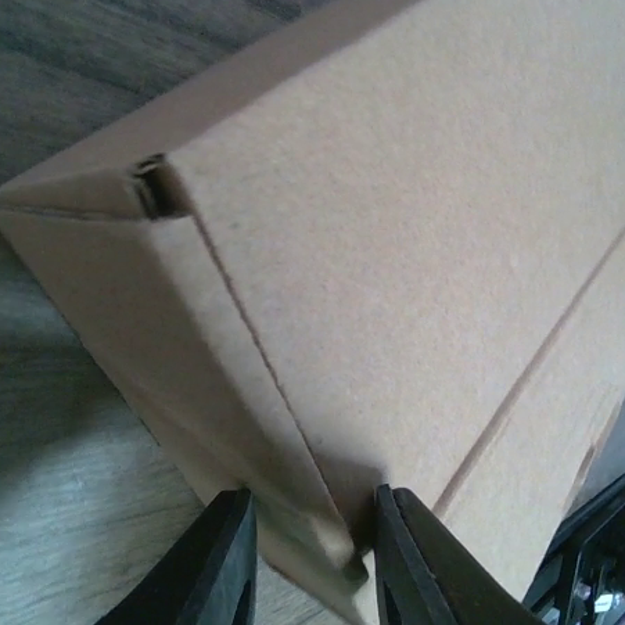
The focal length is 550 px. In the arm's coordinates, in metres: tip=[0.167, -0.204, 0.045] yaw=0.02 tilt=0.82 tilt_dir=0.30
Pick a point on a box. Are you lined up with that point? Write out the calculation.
Box: pixel (417, 236)
Where the gripper would land if lowered straight down: (315, 519)
Gap right in the image ≈ 0.013 m
Gap up in the image ≈ 0.049 m
Image right, in the arm's axes = (cos(yaw), sin(yaw)) = (cos(0.02), sin(0.02)) = (1.000, 0.020)
Image up, in the arm's axes = (-sin(yaw), cos(yaw)) = (-0.020, 1.000)
Move = gap right · image right + gap up · image up = 0.013 · (1.000, 0.020) + 0.049 · (-0.020, 1.000) = (0.012, 0.049) m
Goal = tip + move = (0.167, -0.204) + (0.012, 0.049) = (0.179, -0.155) m
Length of the move = √(0.012² + 0.049²) = 0.050 m
Lined up (within 0.02 m)? 0.050 ≥ 0.02, so no
